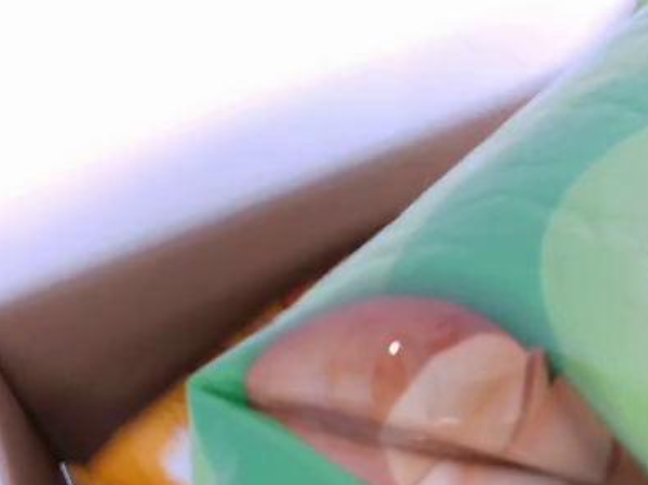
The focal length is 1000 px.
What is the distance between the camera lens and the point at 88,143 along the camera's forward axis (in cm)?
36.9

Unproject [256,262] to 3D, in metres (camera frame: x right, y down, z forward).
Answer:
(-0.028, 0.008, 0.415)

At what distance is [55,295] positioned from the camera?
395 mm

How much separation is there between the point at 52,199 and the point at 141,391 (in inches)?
4.13

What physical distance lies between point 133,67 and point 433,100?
0.131 m

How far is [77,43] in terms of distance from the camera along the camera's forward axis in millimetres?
339

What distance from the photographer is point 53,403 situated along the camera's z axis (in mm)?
426

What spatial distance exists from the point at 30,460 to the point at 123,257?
8.6 centimetres

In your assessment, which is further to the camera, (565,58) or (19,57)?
(565,58)

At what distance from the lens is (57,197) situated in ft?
1.249

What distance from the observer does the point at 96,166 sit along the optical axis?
37.8 centimetres

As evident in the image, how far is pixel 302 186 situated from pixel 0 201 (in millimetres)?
116

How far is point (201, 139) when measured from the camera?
1.278ft

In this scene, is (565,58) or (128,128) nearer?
(128,128)

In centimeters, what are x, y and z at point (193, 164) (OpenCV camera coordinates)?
(-5.2, -3.1, 39.7)

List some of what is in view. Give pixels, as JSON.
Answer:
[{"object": "green bag", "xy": [514, 406]}]

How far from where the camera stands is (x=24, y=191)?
1.223ft
